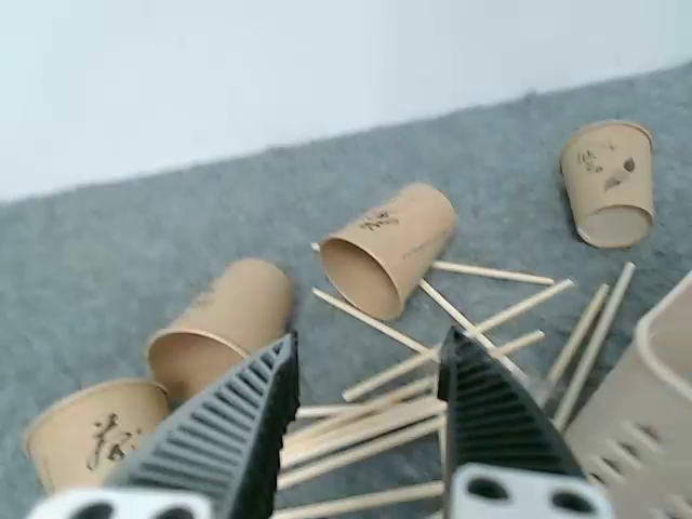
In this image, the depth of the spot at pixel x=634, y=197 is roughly 14.4 inches.
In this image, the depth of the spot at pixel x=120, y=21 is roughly 16.7 inches.
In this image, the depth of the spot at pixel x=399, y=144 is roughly 18.5 inches.
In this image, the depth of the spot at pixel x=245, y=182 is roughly 18.8 inches.
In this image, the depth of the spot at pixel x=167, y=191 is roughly 18.7 inches.
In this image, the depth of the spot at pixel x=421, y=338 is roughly 12.8 inches.
